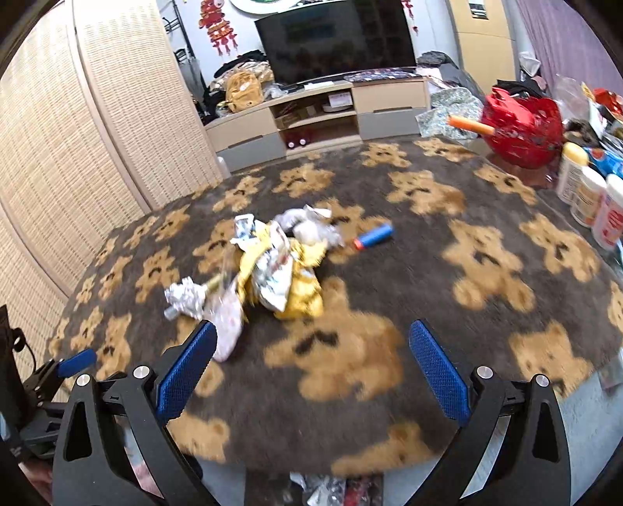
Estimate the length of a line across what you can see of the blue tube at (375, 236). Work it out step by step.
Actual size ≈ 4.8 cm
Opposite edges: (355, 247), (393, 227)
Size in the image = √((393 − 355)² + (247 − 227)²) = 43 px
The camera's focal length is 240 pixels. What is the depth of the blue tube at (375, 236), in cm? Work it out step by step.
Distance from the camera = focal length × actual size / size in the image = 240 × 4.8 / 43 = 26.8 cm
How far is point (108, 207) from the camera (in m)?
0.59
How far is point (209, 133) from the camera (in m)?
1.35
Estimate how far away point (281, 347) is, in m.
0.20
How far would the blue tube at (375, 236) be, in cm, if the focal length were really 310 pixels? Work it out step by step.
Distance from the camera = focal length × actual size / size in the image = 310 × 4.8 / 43 = 34.6 cm
